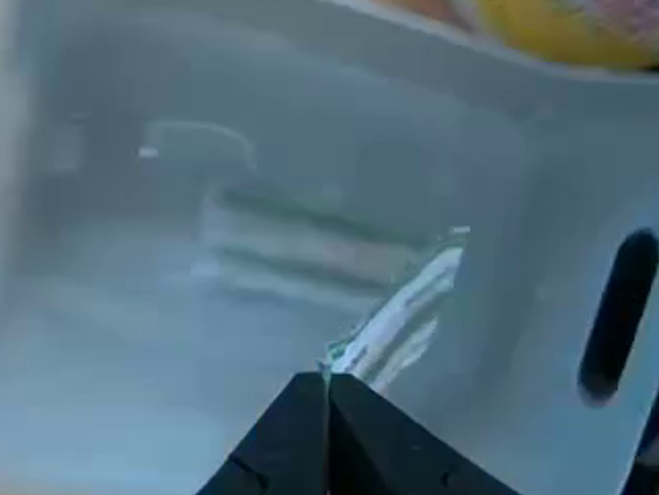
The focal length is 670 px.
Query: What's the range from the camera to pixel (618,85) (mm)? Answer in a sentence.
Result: Pixel (618,85) appears at a camera distance of 248 mm.
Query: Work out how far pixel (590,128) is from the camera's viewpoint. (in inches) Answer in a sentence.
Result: From the viewpoint of this photo, pixel (590,128) is 10.3 in away.
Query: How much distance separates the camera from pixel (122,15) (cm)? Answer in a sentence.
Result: Pixel (122,15) lies at roughly 21.5 cm from the camera.
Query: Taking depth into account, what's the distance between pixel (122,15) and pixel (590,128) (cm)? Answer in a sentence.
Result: The straight-line distance between pixel (122,15) and pixel (590,128) is 17.5 cm.
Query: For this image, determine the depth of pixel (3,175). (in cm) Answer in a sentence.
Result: The range from the camera to pixel (3,175) is 20.9 cm.
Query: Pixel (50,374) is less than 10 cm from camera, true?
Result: no
